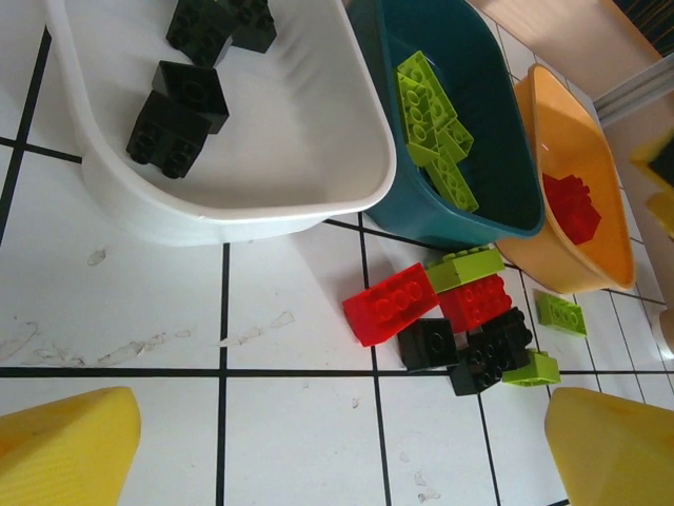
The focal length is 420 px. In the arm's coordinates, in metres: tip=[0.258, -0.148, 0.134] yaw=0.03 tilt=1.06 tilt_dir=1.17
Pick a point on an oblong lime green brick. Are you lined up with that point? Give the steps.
Oblong lime green brick: pixel (558, 313)
Going straight down, the gripper lands at: (172, 430)
Gap right in the image ≈ 0.342 m
Gap up in the image ≈ 0.114 m
Image right, in the arm's axes = (cos(yaw), sin(yaw)) = (cos(0.03), sin(0.03)) = (1.000, 0.030)
Image up, in the arm's axes = (-sin(yaw), cos(yaw)) = (-0.030, 1.000)
Move = gap right × image right + gap up × image up = 0.342 × (1.000, 0.030) + 0.114 × (-0.030, 1.000) = (0.339, 0.124) m
Goal = tip + move = (0.258, -0.148) + (0.339, 0.124) = (0.597, -0.024) m
Distance to move = √(0.339² + 0.124²) = 0.361 m
Lined up (within 0.02 m)? 0.361 ≥ 0.02, so no
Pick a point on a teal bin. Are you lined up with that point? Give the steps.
Teal bin: pixel (440, 21)
Going straight down, the gripper lands at: (172, 430)
Gap right in the image ≈ 0.174 m
Gap up in the image ≈ 0.364 m
Image right, in the arm's axes = (cos(yaw), sin(yaw)) = (cos(0.03), sin(0.03)) = (1.000, 0.030)
Image up, in the arm's axes = (-sin(yaw), cos(yaw)) = (-0.030, 1.000)
Move = gap right × image right + gap up × image up = 0.174 × (1.000, 0.030) + 0.364 × (-0.030, 1.000) = (0.163, 0.369) m
Goal = tip + move = (0.258, -0.148) + (0.163, 0.369) = (0.421, 0.221) m
Distance to move = √(0.163² + 0.369²) = 0.403 m
Lined up (within 0.02 m)? 0.403 ≥ 0.02, so no
